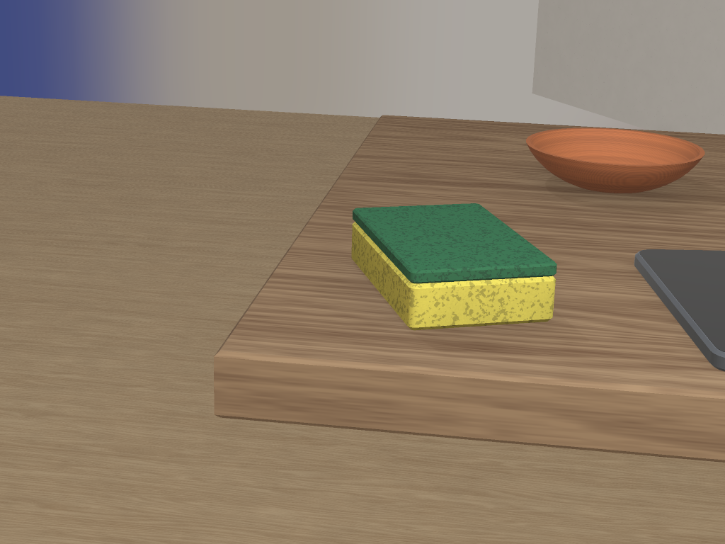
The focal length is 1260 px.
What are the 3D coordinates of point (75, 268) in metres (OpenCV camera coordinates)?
(-0.740, -0.010, 3.257)

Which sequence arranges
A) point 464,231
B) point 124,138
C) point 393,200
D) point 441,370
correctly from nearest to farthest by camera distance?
point 441,370 < point 464,231 < point 393,200 < point 124,138

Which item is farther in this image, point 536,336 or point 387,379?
point 536,336

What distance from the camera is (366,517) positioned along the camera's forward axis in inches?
81.33

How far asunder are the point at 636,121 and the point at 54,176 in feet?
8.011

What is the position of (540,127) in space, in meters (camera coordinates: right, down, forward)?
(0.139, -0.113, 0.985)

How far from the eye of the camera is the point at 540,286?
556mm

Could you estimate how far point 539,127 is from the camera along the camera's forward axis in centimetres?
98.5

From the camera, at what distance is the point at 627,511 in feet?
6.931

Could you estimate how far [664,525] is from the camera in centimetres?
206.8

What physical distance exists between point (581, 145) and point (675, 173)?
0.318ft

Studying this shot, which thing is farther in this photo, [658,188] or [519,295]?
[658,188]

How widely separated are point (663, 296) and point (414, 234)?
0.392 feet

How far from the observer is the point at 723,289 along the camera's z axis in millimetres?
589

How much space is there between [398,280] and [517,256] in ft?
0.179

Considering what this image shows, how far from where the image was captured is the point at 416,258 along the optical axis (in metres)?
0.555

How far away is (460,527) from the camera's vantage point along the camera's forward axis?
204.4 cm

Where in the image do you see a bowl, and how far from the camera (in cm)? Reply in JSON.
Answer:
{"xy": [616, 153], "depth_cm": 85.1}
